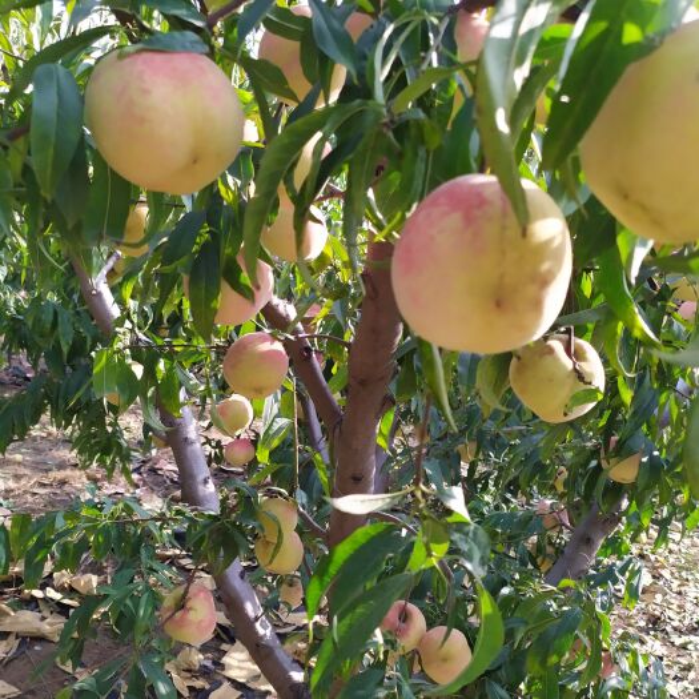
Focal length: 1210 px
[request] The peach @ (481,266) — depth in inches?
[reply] 20.4
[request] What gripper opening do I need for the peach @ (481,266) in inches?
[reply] 3.1
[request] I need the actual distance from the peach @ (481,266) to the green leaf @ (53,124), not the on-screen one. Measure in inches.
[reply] 9.2
